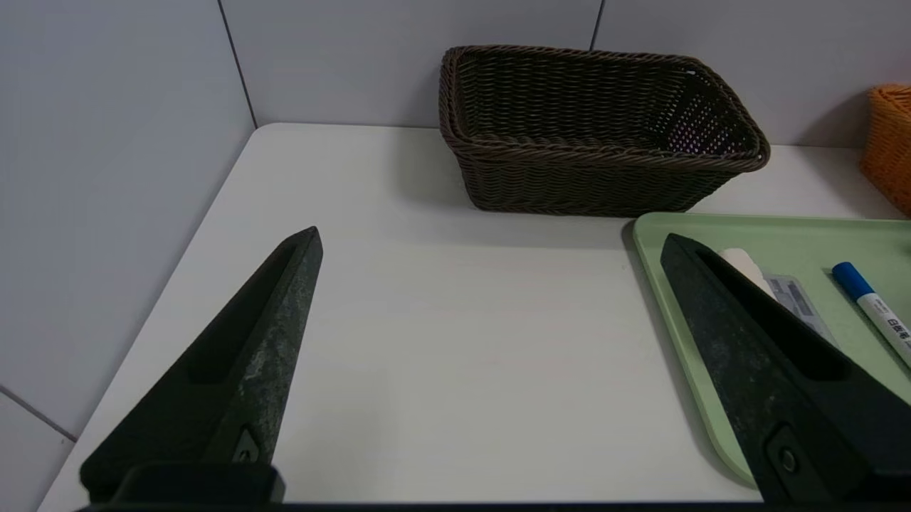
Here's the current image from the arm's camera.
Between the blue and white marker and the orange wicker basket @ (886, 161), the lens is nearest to the blue and white marker.
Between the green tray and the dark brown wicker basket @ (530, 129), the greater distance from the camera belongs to the dark brown wicker basket.
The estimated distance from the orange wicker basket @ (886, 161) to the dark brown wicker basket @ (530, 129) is 409 mm.
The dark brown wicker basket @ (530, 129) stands 103 mm high.
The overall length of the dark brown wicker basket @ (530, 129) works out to 294 mm.
